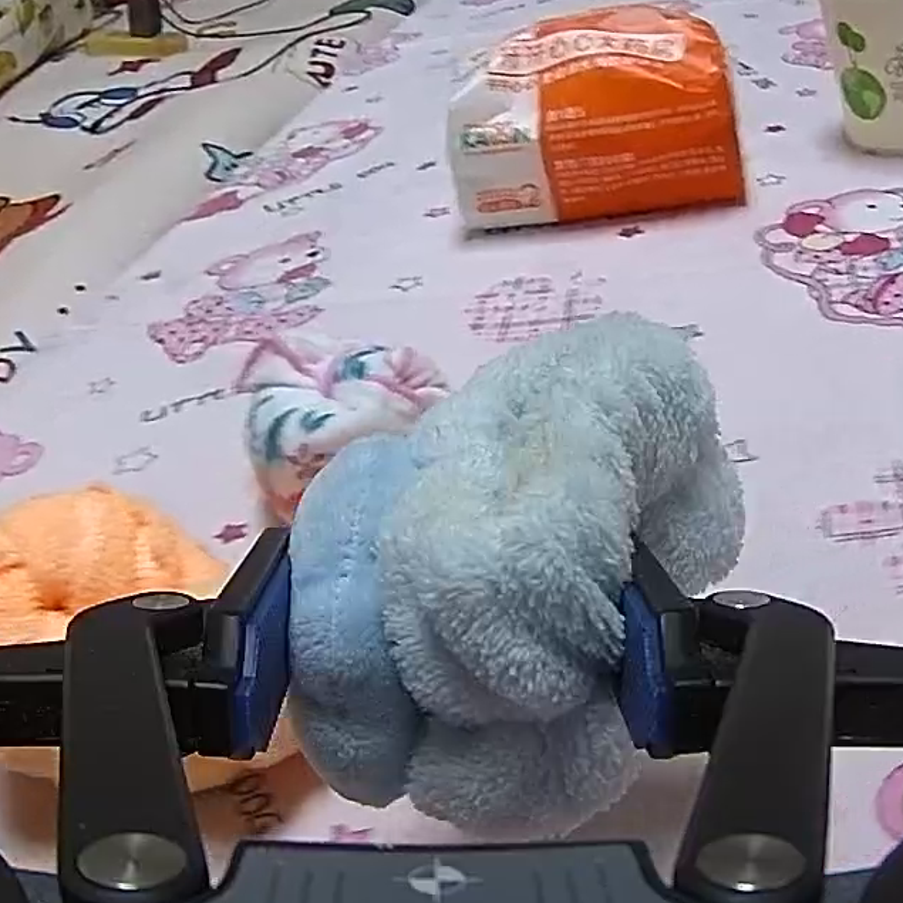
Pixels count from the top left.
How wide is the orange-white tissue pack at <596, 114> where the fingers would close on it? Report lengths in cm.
10 cm.
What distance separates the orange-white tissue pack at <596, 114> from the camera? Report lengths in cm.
34 cm.
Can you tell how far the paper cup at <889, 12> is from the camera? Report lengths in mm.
344 mm.
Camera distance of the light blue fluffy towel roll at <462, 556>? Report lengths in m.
0.11 m.
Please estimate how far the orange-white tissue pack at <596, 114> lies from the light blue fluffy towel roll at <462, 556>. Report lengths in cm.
26 cm.
